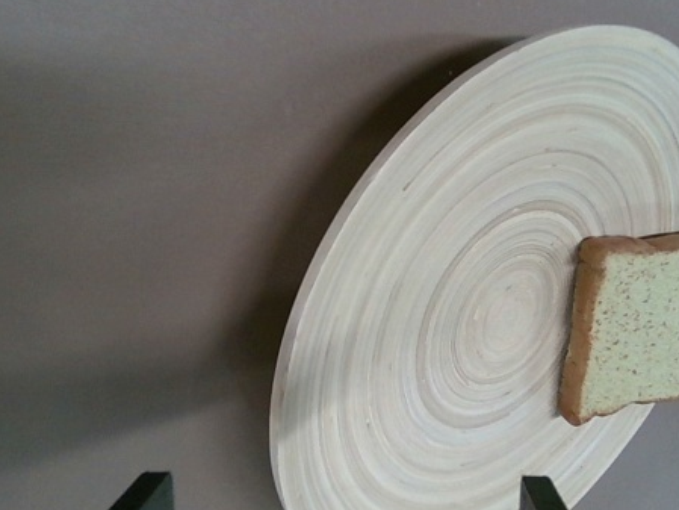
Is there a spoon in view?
No, there is no spoon in view.
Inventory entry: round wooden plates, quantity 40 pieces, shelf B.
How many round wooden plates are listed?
40 pieces
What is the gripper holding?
Nothing
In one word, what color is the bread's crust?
Brown
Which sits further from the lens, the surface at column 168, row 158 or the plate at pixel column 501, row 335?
plate at pixel column 501, row 335
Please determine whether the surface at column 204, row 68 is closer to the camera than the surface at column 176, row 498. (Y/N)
Y.
